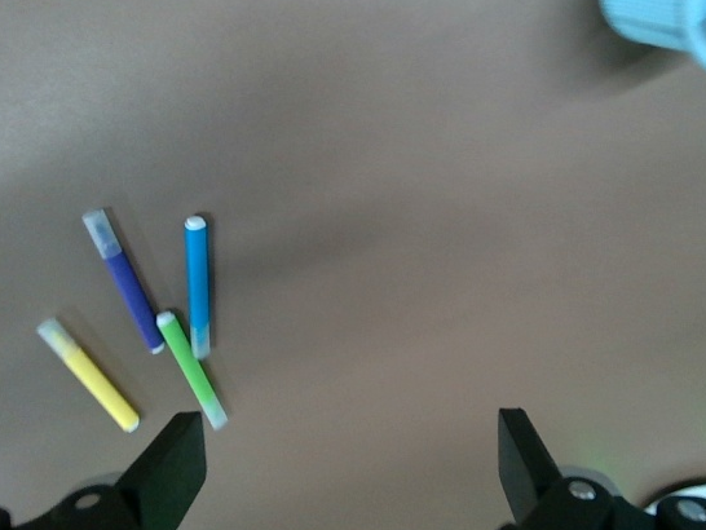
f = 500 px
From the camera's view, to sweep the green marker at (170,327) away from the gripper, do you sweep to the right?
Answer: no
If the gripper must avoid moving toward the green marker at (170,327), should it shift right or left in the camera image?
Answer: right
